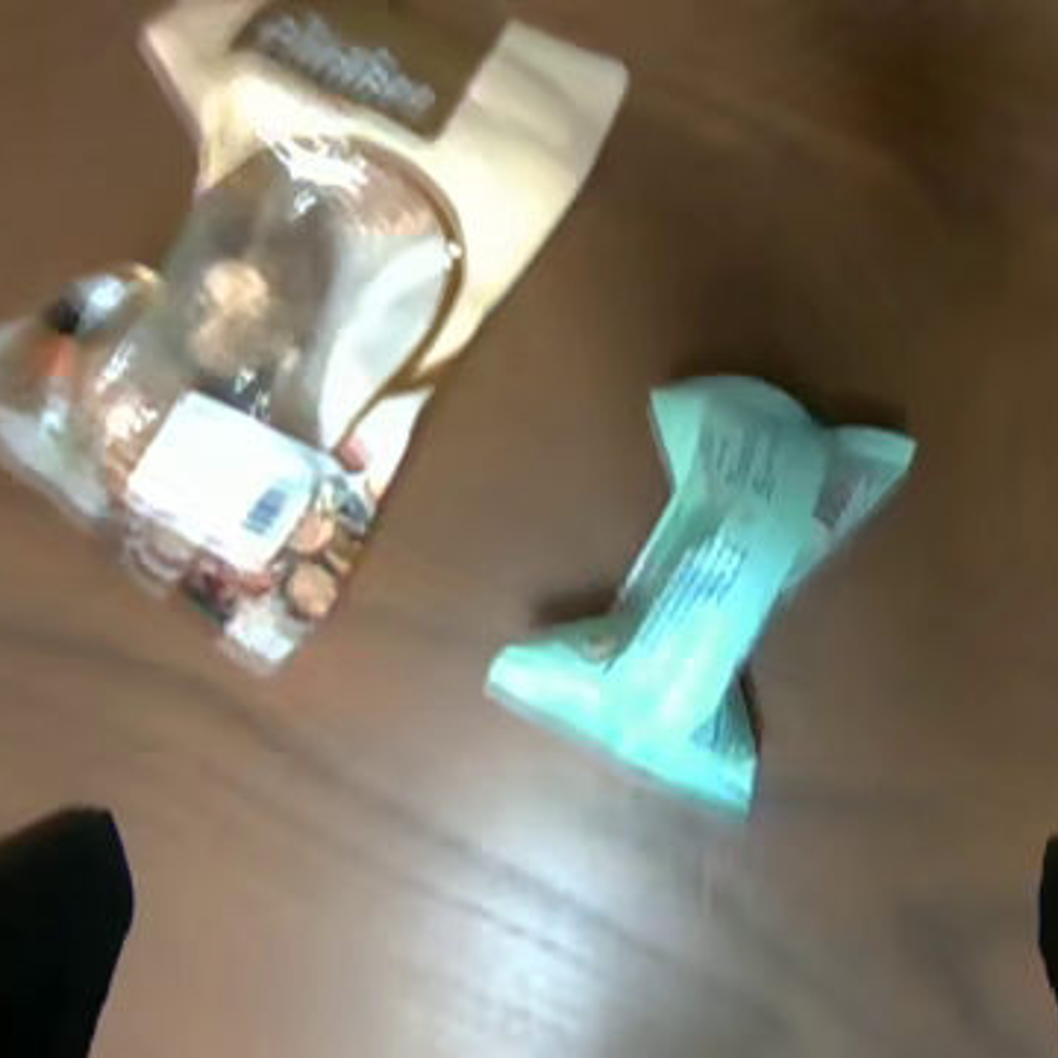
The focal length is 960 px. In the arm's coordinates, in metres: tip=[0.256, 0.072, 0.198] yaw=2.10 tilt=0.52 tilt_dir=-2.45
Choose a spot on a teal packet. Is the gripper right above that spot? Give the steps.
Teal packet: at (624, 677)
Where the gripper would land: (636, 685)
Error right in the image ≈ -0.003 m
Error up in the image ≈ 0.002 m
Image right, in the arm's axes = (cos(yaw), sin(yaw)) = (cos(2.10), sin(2.10)) = (-0.505, 0.863)
Image up, in the arm's axes = (-sin(yaw), cos(yaw)) = (-0.863, -0.505)
Move = error right × image right + error up × image up = -0.003 × (-0.505, 0.863) + 0.002 × (-0.863, -0.505) = (0.000, -0.004) m
Goal = tip + move = (0.256, 0.072) + (0.000, -0.004) = (0.256, 0.068) m
Length of the move = √(0.000² + (-0.004)²) = 0.004 m
Lined up (within 0.02 m)? 0.004 < 0.02, so yes
